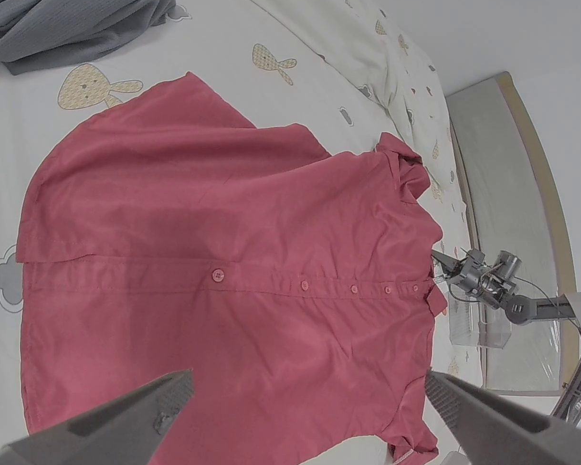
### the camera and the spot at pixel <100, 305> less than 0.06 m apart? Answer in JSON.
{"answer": false}

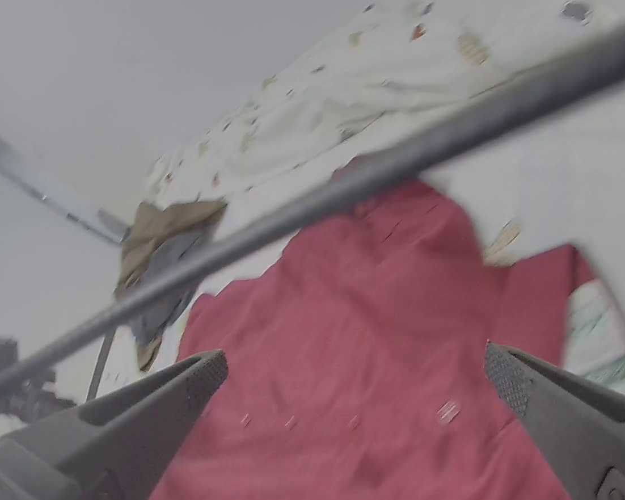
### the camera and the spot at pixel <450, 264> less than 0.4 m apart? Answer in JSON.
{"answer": true}

